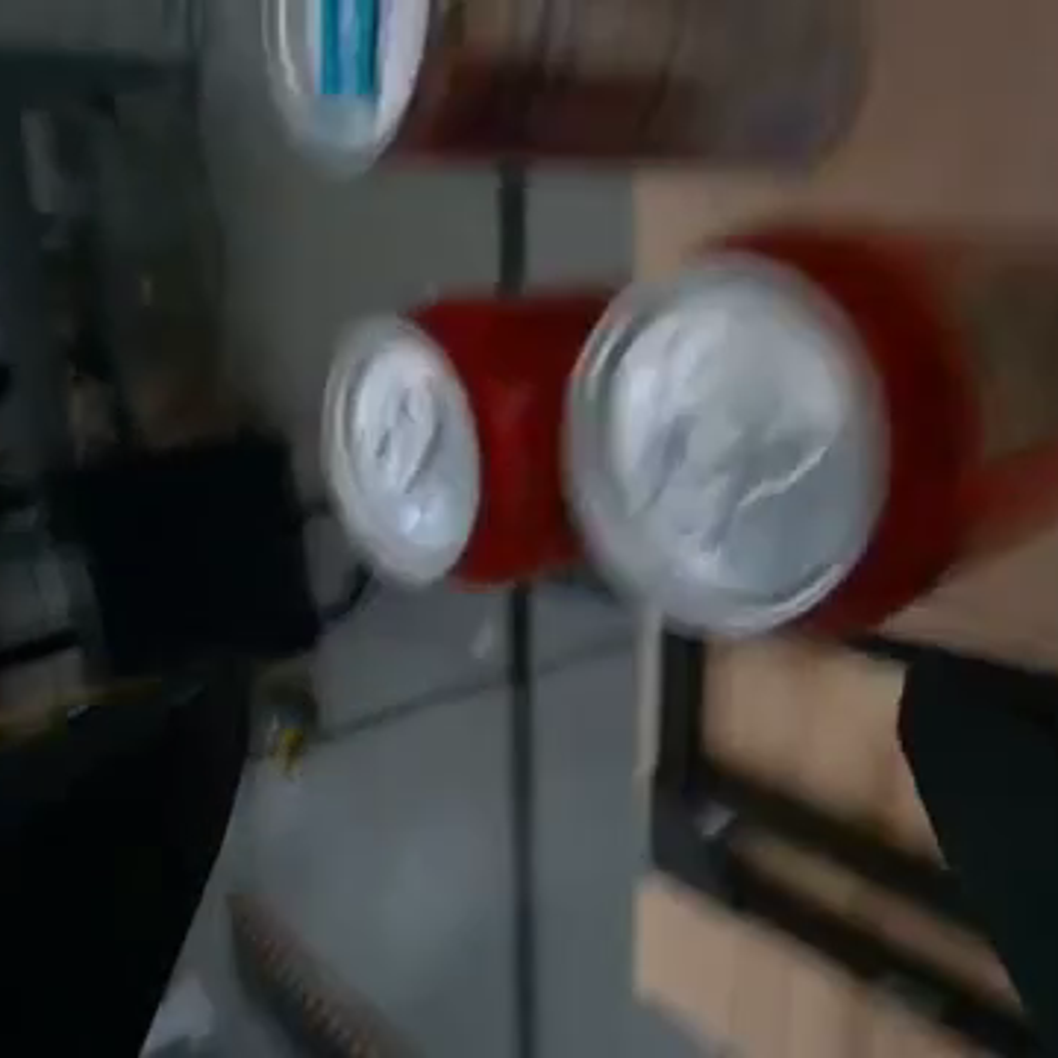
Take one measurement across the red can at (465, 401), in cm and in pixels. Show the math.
Real size ≈ 5.4 cm
Opposite edges: (459, 579), (470, 300)
Size in pixels = √((470 - 459)² + (579 - 300)²) = 279 px
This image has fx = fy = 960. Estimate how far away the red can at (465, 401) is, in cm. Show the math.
Distance from the camera = focal length · real size / size in pixels = 960 · 5.4 / 279 = 18.6 cm
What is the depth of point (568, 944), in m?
1.92
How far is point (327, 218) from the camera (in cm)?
200.3
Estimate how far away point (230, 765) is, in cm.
10.1
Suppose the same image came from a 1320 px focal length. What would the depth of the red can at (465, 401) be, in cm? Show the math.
Distance from the camera = focal length · real size / size in pixels = 1320 · 5.4 / 279 = 25.5 cm
